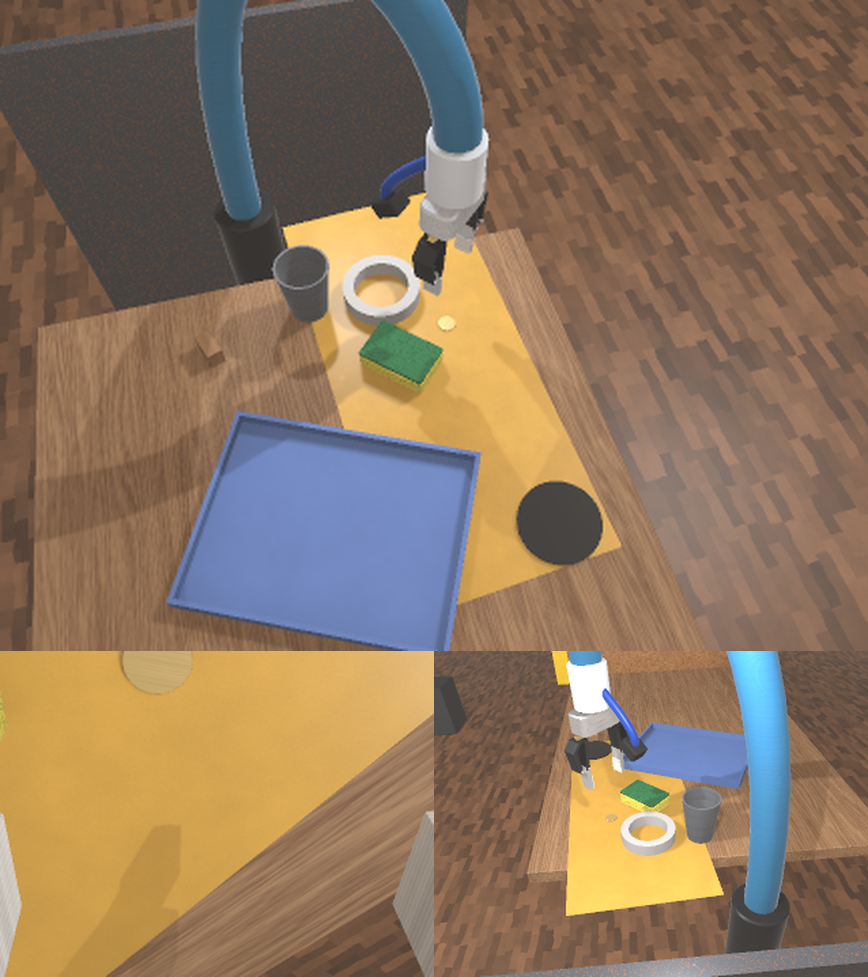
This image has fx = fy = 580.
Query: Relative to the camera, is the spot at pixel (238, 901) farther off than the spot at pixel (48, 731)? Answer yes or no.
Result: Yes.
Query: Relative to the camera, is the coin at (157, 659) farther off than the spot at pixel (348, 852)? Answer yes or no.
Result: No.
Query: Estimate the distance between the camera and the spot at pixel (55, 823). Measure in centimeters. Write numbers in words.
Result: Twenty-three centimetres.
Query: How distant is the spot at pixel (48, 731) from the coin at (157, 659)? Measure in centimeters. Write numbers in words.
Result: Five centimetres.
